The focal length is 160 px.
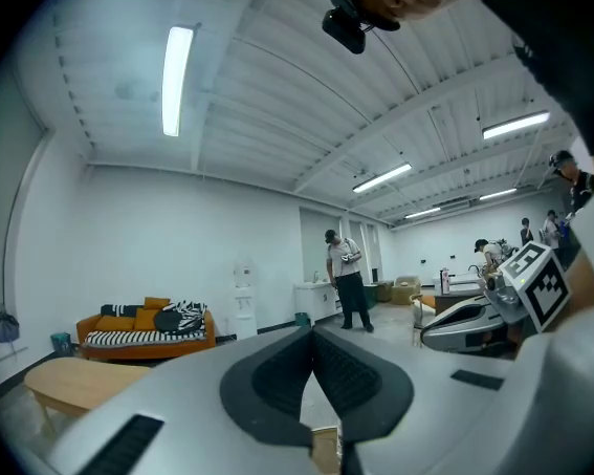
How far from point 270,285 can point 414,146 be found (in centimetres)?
355.7

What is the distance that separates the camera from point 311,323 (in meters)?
2.62

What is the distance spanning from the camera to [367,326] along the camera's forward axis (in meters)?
2.23

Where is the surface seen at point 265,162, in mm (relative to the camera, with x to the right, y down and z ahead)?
(-562, -1331, 2657)

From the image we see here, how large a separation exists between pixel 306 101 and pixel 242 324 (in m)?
3.05

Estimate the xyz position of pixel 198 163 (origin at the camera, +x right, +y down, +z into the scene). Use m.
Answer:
(-1.679, -1.272, 2.373)

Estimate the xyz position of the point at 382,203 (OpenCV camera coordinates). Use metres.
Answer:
(2.618, -1.060, 4.427)

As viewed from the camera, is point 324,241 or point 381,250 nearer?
point 324,241

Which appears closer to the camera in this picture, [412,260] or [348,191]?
[348,191]

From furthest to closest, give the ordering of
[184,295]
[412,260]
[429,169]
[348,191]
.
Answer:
[412,260], [348,191], [429,169], [184,295]

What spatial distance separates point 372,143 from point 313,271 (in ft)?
9.00

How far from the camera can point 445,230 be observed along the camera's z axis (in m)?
4.23

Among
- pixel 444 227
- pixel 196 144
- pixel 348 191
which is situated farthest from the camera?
pixel 444 227

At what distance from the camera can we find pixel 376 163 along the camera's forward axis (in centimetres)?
267.7

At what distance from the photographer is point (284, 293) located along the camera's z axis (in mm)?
2948

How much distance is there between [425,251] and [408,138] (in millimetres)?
4516

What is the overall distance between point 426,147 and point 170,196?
439.2 cm

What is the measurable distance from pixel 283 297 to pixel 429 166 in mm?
4024

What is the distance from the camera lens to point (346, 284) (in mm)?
2342

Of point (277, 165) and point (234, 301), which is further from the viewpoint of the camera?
point (277, 165)

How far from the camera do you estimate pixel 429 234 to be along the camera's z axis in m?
4.66

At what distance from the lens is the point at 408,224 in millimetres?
5006

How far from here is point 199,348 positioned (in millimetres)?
1462
